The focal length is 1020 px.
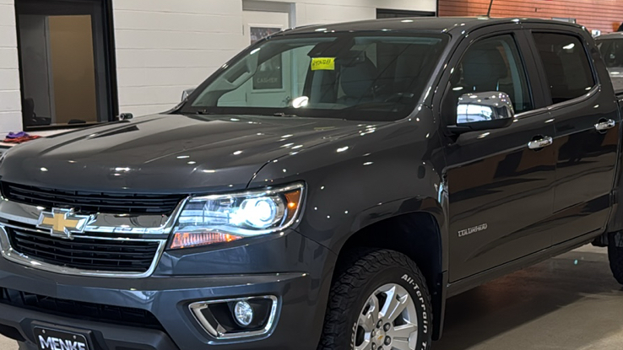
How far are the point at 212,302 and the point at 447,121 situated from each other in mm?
1361

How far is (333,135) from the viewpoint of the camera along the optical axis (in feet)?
12.6

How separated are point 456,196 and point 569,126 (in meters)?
1.03

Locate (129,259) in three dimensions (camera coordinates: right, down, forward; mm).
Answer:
(-621, 292, 3565)

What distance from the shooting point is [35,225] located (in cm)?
381

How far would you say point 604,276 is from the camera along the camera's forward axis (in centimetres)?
642

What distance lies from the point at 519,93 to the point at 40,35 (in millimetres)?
6350

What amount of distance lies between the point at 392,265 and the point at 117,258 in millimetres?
1003

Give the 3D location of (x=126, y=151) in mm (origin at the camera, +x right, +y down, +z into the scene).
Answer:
(-678, -85, 3851)

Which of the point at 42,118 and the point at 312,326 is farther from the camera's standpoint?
the point at 42,118

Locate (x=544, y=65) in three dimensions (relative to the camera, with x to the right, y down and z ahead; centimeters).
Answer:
(114, -54, 493)

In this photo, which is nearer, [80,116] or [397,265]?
[397,265]

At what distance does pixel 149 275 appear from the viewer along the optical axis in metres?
3.48

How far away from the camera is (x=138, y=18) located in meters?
10.6

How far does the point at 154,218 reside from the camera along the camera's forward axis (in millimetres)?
3532

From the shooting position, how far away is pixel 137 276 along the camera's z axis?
350 cm

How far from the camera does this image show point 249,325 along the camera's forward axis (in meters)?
3.42

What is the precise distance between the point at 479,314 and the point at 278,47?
1.85 meters

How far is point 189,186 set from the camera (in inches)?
136

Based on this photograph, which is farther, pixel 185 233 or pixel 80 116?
pixel 80 116

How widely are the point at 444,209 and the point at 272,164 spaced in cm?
92

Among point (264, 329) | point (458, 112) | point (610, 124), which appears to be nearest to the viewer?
point (264, 329)

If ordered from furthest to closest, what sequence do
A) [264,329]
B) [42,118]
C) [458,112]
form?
[42,118], [458,112], [264,329]
